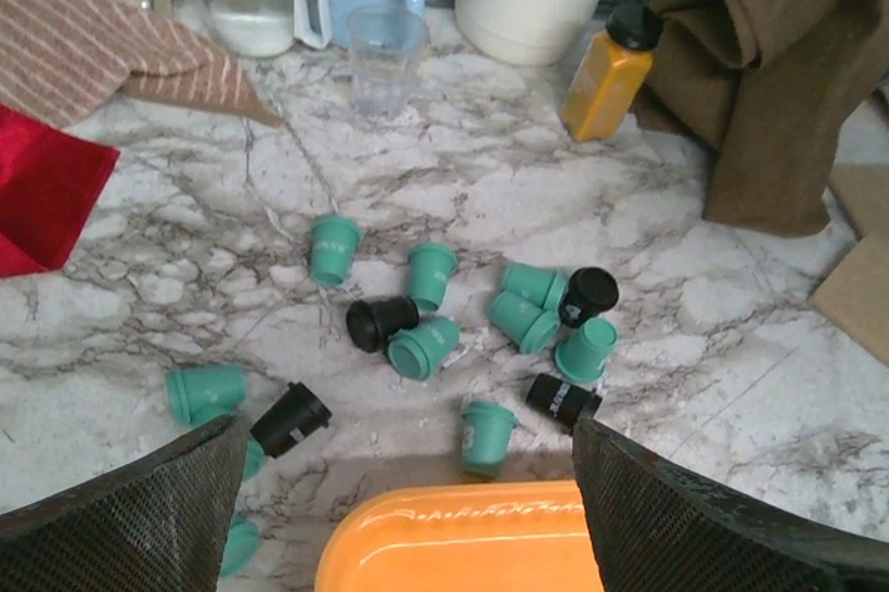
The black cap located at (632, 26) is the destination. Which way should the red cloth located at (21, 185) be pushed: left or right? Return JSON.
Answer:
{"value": "right"}
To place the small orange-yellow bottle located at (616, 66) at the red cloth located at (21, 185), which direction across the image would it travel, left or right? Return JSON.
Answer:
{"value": "left"}
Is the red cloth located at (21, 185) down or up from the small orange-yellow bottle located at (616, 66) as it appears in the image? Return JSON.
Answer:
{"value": "down"}
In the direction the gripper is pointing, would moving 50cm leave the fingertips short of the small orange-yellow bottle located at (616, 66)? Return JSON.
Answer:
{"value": false}
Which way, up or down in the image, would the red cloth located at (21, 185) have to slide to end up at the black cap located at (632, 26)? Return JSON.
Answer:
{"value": "up"}
